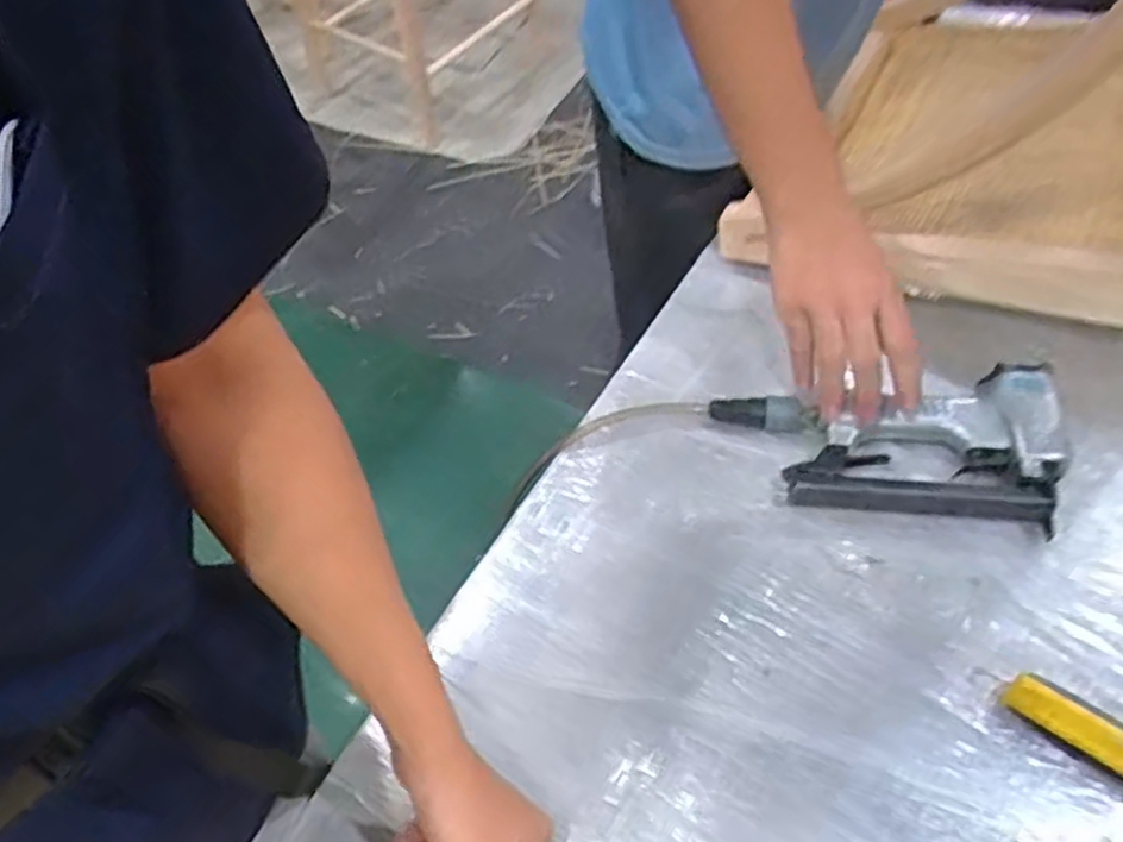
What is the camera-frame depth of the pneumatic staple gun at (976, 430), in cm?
66.2
